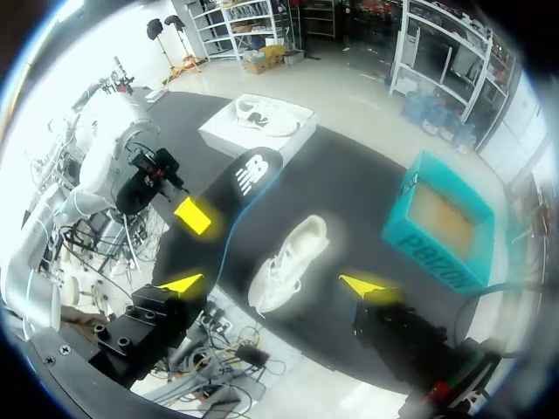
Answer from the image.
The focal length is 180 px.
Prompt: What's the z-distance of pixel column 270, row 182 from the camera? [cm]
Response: 22.0

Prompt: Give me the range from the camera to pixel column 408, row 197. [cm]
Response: 37.2

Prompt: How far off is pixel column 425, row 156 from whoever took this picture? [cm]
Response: 42.3

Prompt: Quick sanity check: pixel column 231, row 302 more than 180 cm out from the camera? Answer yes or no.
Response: No.

